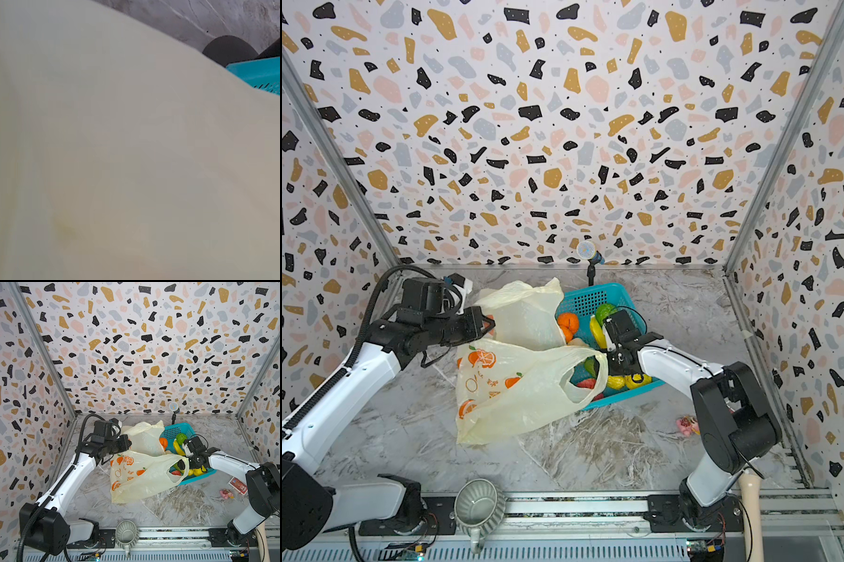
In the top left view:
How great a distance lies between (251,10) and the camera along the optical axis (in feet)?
1.65

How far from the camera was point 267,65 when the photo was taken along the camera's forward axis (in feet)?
1.04

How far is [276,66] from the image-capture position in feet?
1.06

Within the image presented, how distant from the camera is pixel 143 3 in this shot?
417 millimetres
